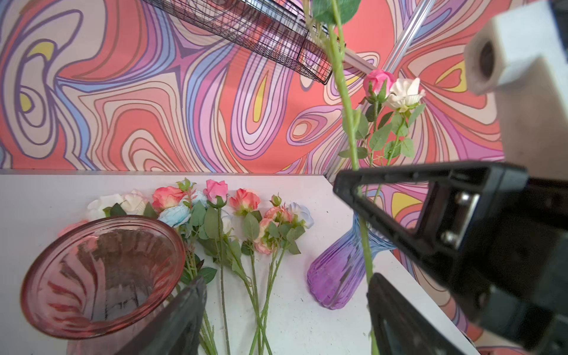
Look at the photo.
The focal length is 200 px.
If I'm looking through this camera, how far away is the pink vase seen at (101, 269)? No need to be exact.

Estimated at 19cm.

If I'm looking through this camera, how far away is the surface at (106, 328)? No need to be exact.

Estimated at 13cm.

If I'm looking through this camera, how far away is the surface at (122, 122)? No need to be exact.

Estimated at 48cm.

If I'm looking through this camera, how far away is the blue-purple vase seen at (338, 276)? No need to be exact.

Estimated at 40cm.

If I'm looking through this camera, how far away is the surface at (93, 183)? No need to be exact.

Estimated at 45cm.

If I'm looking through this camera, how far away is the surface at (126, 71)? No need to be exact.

Estimated at 43cm.

